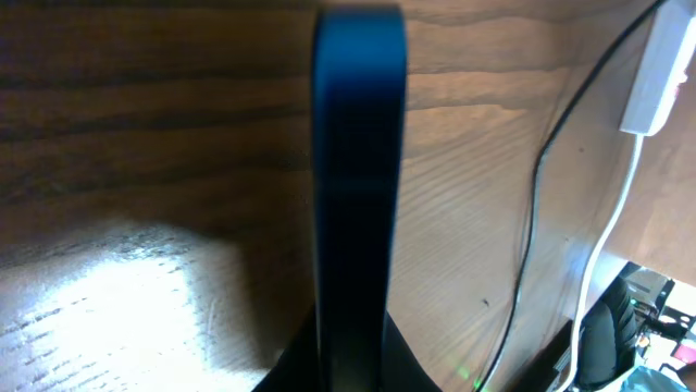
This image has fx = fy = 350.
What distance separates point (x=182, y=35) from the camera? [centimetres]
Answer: It's about 8.2 centimetres away.
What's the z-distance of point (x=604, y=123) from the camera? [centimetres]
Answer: Around 31.0 centimetres.
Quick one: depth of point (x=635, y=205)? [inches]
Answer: Somewhere near 22.1 inches.
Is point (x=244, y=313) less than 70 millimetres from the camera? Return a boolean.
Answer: false
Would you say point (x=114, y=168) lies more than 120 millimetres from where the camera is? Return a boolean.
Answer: false
